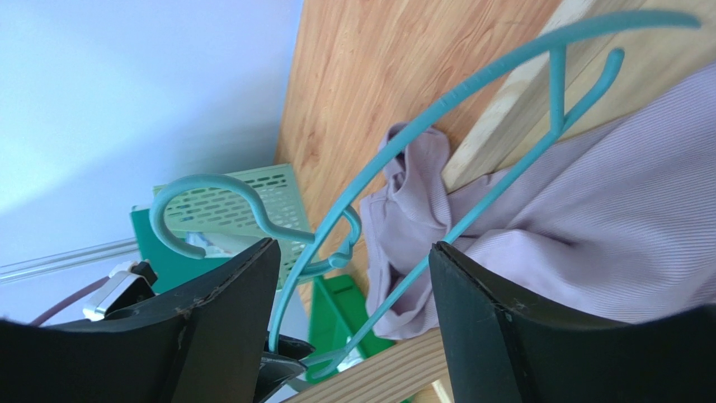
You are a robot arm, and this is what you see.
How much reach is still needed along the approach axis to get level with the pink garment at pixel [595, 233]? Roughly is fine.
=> 4 cm.
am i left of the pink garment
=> Yes.
